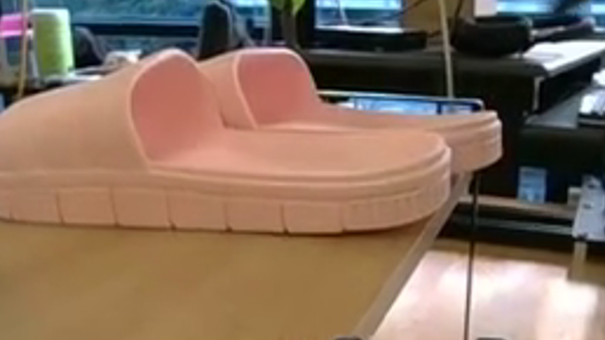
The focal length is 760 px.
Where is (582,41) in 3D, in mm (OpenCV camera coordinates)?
(531, -243, 1429)

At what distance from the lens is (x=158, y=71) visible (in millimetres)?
351

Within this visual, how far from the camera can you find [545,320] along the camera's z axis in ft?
1.91

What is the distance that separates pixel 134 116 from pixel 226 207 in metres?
0.06

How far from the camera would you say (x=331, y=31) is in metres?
1.33

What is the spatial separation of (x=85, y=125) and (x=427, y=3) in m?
1.15

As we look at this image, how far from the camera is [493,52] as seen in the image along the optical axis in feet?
4.11

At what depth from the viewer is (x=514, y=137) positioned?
1.11 meters

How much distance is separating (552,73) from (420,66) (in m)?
0.20

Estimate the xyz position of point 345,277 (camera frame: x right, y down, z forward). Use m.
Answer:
(0.015, 0.038, 0.263)

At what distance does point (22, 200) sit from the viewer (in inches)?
12.98

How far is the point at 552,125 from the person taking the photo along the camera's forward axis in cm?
110.0

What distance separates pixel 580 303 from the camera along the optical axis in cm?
61.5

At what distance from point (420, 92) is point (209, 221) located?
3.095 feet

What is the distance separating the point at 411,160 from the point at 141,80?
0.387ft

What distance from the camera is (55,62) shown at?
2.86 metres

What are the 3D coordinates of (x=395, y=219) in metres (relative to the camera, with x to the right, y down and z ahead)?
(0.038, 0.021, 0.312)
